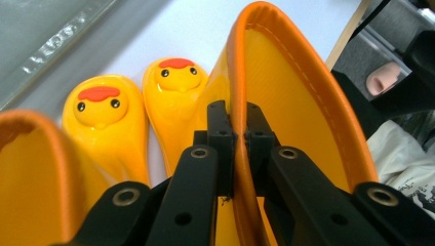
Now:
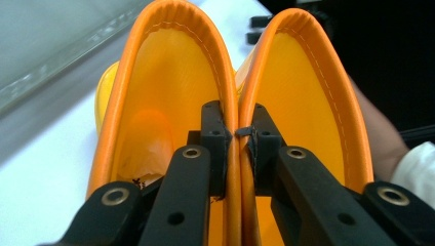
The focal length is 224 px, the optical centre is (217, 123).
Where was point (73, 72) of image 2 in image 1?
[112, 17]
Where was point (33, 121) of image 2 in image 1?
[79, 74]
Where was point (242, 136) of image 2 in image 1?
moved
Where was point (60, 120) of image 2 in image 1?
[105, 71]
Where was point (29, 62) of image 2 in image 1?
[67, 9]
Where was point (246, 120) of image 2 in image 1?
moved
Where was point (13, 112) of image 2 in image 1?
[60, 65]
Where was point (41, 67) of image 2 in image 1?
[79, 14]
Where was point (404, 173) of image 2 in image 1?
out of view
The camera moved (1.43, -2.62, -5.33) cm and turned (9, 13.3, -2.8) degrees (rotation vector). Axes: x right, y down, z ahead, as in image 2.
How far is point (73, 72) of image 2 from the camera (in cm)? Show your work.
Match in image 1: (112, 17)
Lens distortion: small
With the camera's turn undone = (112, 17) rotated by (-9, -13.3, 2.8) degrees = (55, 39)
Disparity in y = 39 - 72 = -33 px
Pixels from centre = 39 - 123 = -84 px
Depth = (focal length * move down - pixels from centre * move ahead) / disparity = (224 * (-2.62) - (-84) * (-5.33)) / (-33) = (-586.88 - 447.72) / (-33) = -1034.6 / (-33) = 31.4 cm
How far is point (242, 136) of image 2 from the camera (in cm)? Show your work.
Match in image 1: it moved, so can't triangulate
Estimated depth: about 9.3 cm
